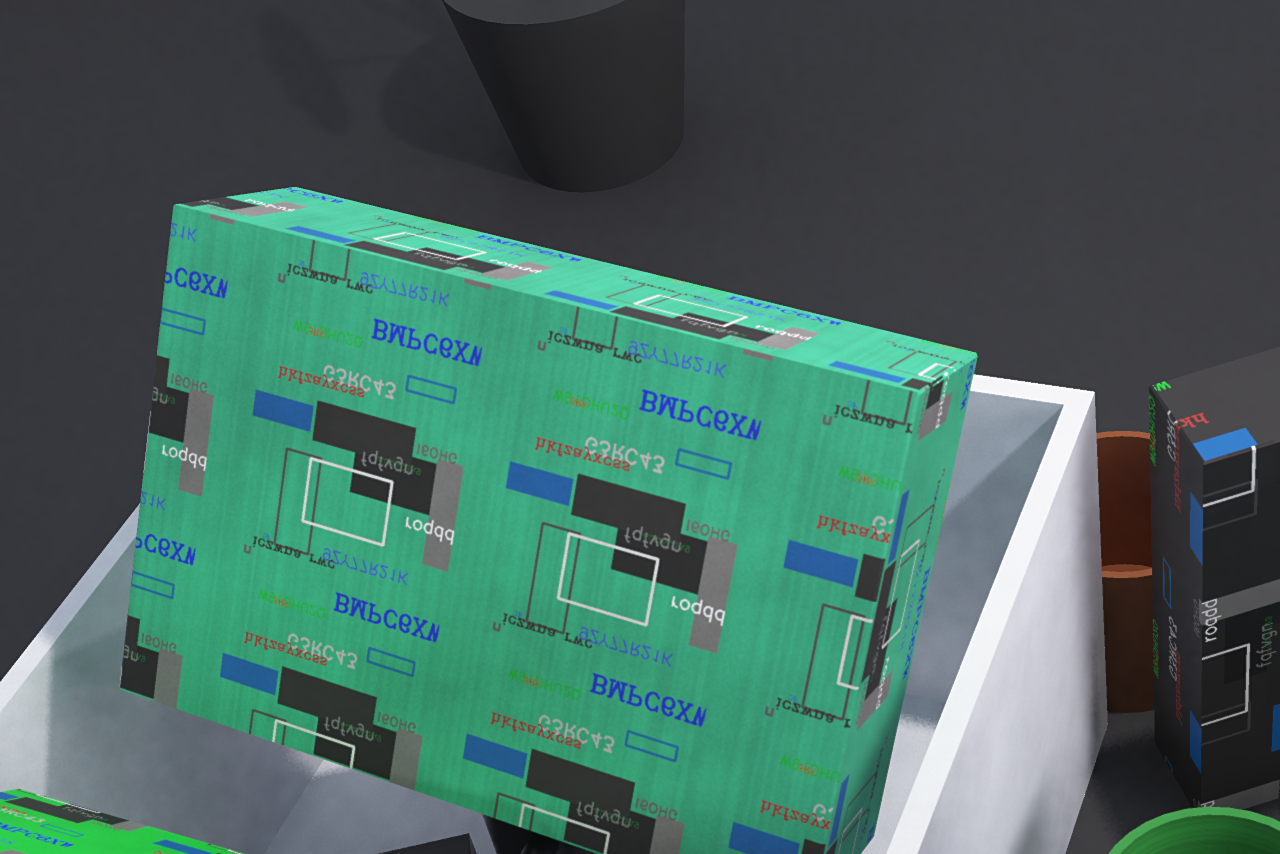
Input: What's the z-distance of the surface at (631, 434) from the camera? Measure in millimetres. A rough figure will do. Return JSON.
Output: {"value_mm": 567}
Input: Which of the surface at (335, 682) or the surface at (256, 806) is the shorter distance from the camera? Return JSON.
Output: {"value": "surface at (335, 682)"}
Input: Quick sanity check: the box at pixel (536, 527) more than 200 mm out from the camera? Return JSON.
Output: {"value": true}
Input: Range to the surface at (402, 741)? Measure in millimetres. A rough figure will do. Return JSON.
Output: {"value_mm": 612}
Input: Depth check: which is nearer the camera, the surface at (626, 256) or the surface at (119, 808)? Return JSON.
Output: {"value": "surface at (119, 808)"}
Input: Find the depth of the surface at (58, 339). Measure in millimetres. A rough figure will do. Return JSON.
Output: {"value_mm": 1093}
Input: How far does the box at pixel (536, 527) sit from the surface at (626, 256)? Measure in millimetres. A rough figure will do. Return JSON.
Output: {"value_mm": 491}
